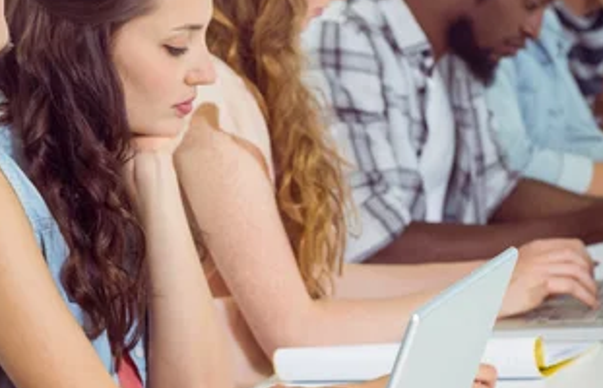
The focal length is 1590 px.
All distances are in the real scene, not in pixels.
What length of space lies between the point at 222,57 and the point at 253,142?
0.68 feet

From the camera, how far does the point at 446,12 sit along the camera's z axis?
2669mm

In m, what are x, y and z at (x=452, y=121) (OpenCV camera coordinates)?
(0.27, -0.13, 2.79)

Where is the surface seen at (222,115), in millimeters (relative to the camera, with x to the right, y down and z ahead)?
(-96, -95, 1923)

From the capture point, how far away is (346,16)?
8.39 ft

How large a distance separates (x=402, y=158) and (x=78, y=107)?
0.94 m

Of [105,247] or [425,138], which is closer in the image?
[105,247]

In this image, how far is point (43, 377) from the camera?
4.86 feet

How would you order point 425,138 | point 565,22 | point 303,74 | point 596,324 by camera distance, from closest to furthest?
point 596,324, point 303,74, point 425,138, point 565,22

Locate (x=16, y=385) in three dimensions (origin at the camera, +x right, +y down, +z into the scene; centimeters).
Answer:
(-27, 18, 150)

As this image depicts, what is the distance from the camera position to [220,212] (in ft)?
6.08

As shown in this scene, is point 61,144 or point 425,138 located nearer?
point 61,144

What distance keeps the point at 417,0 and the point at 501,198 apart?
1.54 feet

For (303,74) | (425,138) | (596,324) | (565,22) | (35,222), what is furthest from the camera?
(565,22)

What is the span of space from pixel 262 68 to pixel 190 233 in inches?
13.9

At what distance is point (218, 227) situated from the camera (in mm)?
1855

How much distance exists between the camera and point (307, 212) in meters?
2.09

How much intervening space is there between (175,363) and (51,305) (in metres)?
0.30

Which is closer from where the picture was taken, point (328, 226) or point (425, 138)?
point (328, 226)

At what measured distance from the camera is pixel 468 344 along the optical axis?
1106 millimetres

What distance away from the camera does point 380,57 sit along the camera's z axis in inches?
100

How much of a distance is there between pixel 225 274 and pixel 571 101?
1917mm

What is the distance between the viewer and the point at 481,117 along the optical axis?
9.39 ft
